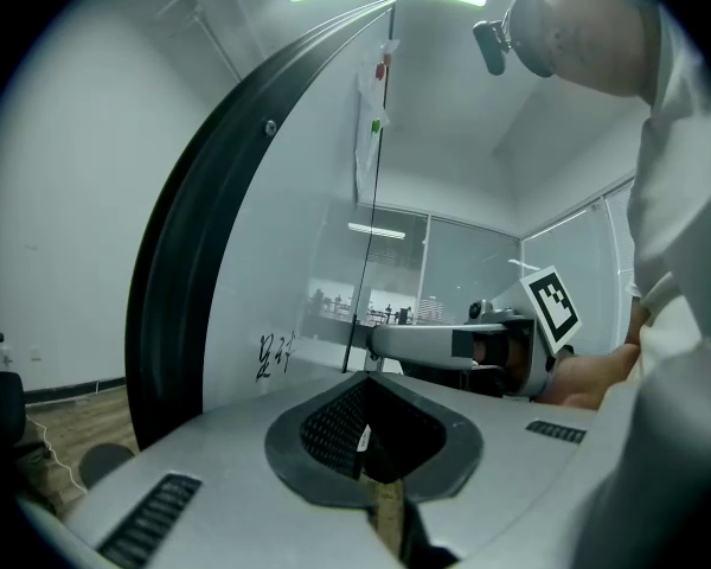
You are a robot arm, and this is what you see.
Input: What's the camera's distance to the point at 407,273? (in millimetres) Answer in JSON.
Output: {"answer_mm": 1850}
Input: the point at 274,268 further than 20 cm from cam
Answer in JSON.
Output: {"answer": false}
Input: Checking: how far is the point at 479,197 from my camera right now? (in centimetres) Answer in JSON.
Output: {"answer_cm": 183.3}
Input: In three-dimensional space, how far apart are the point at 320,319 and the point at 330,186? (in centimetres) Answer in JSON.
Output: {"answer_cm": 13.6}
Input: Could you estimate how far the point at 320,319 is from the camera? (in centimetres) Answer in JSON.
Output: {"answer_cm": 19.8}
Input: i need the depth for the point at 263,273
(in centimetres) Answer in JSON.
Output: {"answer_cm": 7.2}
